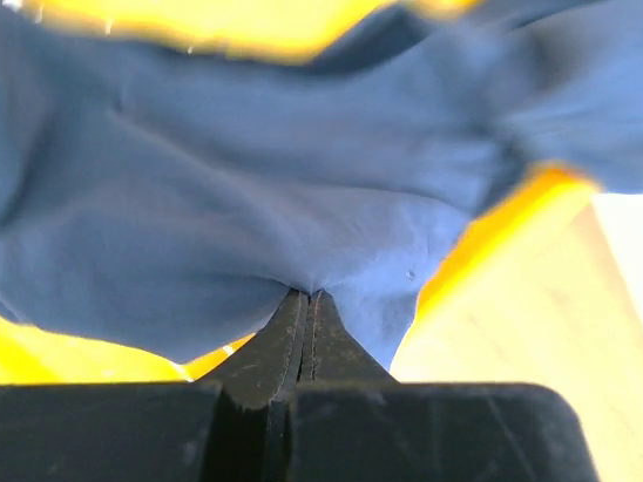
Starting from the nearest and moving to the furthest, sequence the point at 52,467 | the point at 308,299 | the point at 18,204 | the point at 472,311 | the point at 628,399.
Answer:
1. the point at 52,467
2. the point at 308,299
3. the point at 18,204
4. the point at 472,311
5. the point at 628,399

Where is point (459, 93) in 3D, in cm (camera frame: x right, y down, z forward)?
(6.8, -7.2, 22.4)

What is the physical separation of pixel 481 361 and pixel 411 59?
0.216 meters

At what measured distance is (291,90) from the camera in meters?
0.216

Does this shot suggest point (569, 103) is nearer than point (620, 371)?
Yes

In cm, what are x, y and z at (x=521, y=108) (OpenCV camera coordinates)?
(9.5, -6.3, 21.7)

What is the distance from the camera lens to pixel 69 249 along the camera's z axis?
0.589 ft

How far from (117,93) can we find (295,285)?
0.403ft

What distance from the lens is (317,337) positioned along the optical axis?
0.330 feet

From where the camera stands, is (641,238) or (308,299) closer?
(308,299)

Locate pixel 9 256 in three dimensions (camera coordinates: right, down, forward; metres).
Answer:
(-0.123, 0.006, 0.182)

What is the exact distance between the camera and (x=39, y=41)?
0.637ft

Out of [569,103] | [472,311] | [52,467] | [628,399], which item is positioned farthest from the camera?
[628,399]

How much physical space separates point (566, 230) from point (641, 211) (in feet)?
0.236

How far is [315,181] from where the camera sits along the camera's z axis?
0.203 metres

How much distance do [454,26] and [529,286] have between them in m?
0.196

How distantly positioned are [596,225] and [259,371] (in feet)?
1.137

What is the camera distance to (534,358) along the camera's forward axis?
34.4 centimetres

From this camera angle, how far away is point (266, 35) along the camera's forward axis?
0.777 feet

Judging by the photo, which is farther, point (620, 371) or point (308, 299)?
point (620, 371)

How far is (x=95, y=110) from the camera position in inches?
7.76

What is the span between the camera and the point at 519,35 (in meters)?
0.221

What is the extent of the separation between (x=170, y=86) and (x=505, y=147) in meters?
0.165
